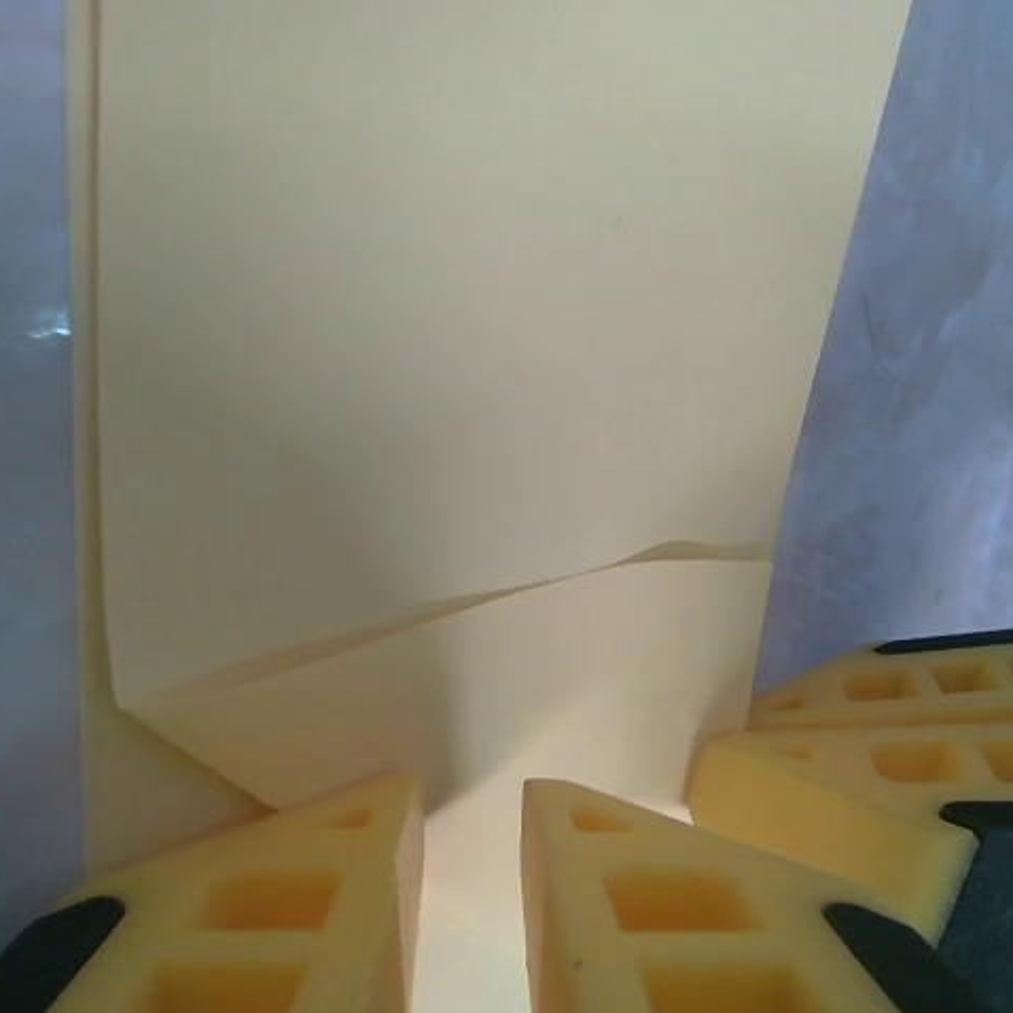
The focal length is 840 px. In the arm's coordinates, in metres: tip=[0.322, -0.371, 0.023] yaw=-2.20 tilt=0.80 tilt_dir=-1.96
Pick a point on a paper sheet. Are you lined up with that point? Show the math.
Paper sheet: pixel (460, 287)
Spot straight below the gripper: (442, 795)
Gap right in the picture ≈ 0.004 m
Gap up in the picture ≈ 0.057 m
Picture right, in the arm's axes = (cos(yaw), sin(yaw)) = (cos(-2.20), sin(-2.20)) = (-0.589, -0.808)
Picture up, in the arm's axes = (-sin(yaw), cos(yaw)) = (0.808, -0.589)
Move = gap right · picture right + gap up · picture up = 0.004 · (-0.589, -0.808) + 0.057 · (0.808, -0.589) = (0.044, -0.037) m
Target = tip + move = (0.322, -0.371) + (0.044, -0.037) = (0.366, -0.408) m
Length of the move = √(0.044² + (-0.037)²) = 0.057 m
Lined up (within 0.02 m)? 0.057 ≥ 0.02, so no
